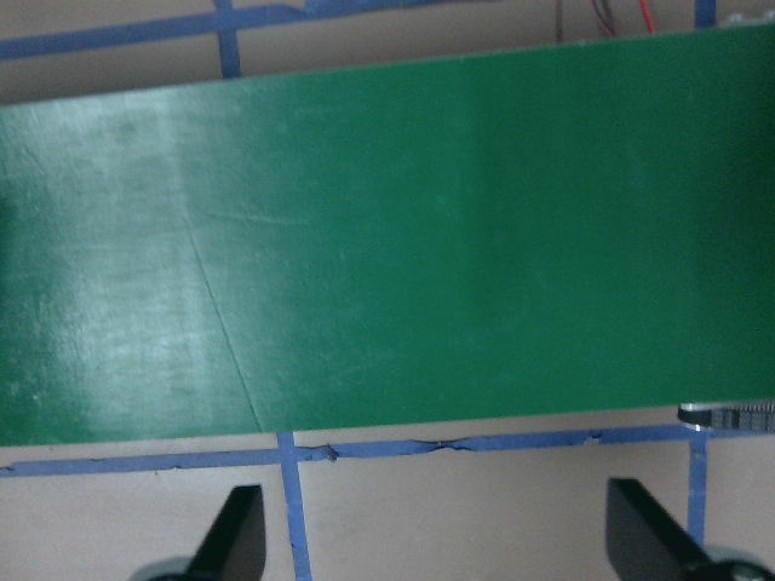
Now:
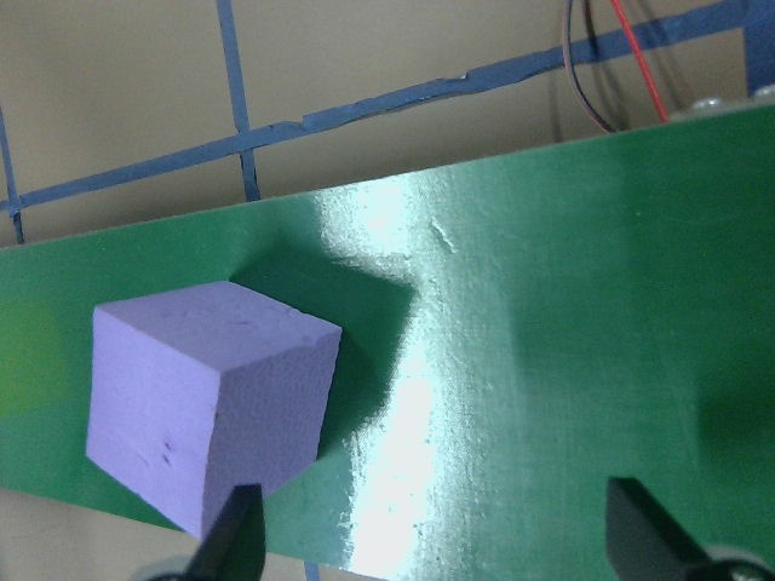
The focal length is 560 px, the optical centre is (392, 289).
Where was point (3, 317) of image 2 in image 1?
out of view
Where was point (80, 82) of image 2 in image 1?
out of view
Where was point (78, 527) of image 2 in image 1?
out of view
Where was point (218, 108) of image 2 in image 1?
out of view
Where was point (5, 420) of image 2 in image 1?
out of view
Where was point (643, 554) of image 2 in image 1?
on the gripper
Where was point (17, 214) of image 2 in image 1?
out of view
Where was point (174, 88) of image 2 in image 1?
out of view
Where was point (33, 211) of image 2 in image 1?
out of view
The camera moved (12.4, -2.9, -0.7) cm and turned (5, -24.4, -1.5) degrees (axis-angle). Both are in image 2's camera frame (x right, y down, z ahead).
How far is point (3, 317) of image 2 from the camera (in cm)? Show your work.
Match in image 1: out of view, so can't triangulate
Estimated depth: about 32.0 cm
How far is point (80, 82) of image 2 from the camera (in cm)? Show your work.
Match in image 1: out of view, so can't triangulate
Estimated depth: about 36.5 cm
